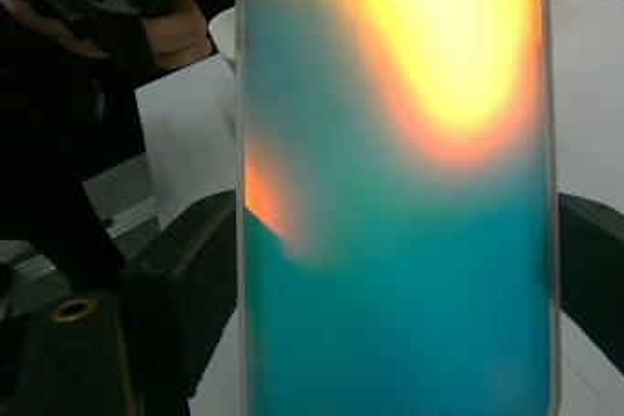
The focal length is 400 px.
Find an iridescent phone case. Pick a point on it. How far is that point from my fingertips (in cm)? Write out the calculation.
Where the fingertips would meet: pixel (389, 219), depth ~ 11.2 cm
Iridescent phone case: pixel (398, 226), depth ~ 7.7 cm
Forward = object depth - fingertip depth = 7.7 - 11.2 = -3.5 cm
Right of the fingertips ~ -0.1 cm
Down from the fingertips ~ -0.1 cm
Total distance = sqrt(forward**2 + right**2 + down**2) = sqrt((-3.5)**2 + (-0.1)**2 + (-0.1)**2) = 3.5 cm
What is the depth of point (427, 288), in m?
0.08
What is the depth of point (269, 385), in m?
0.08
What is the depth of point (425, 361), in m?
0.08
